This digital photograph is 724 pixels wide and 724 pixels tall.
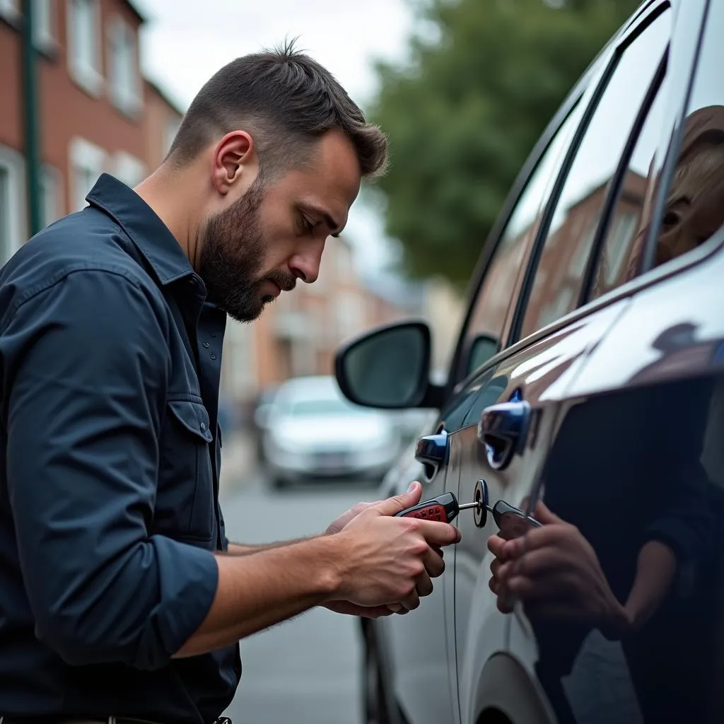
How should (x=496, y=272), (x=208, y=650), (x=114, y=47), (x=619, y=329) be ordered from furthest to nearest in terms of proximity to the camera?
(x=114, y=47) > (x=496, y=272) > (x=208, y=650) > (x=619, y=329)

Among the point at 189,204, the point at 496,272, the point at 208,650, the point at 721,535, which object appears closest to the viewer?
the point at 721,535

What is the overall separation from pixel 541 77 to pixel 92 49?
8.26 m

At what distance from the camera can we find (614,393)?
1.23 m

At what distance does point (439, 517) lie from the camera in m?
1.86

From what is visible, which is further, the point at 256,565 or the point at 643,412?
the point at 256,565

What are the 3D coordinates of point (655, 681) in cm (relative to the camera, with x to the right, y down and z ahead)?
(27, 30, 112)

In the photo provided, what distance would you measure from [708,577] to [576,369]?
1.17ft

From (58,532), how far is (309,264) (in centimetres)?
72

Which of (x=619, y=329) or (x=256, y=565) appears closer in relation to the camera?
(x=619, y=329)

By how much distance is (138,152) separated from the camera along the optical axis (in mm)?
21766

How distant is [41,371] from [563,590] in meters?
0.66

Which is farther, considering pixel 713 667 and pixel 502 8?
pixel 502 8

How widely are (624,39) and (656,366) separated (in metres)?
1.02

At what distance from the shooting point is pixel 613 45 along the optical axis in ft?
6.90

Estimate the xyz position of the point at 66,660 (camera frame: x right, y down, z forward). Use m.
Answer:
(-0.37, 0.37, 1.51)

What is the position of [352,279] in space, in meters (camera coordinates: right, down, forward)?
(-0.55, -4.73, 69.38)

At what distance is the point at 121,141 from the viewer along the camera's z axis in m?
20.7

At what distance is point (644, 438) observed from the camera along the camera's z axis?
1.16m

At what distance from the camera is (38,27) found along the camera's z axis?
53.3ft

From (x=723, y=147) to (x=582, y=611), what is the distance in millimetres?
536

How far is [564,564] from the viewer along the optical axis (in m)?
1.31

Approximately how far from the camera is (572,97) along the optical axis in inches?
94.5
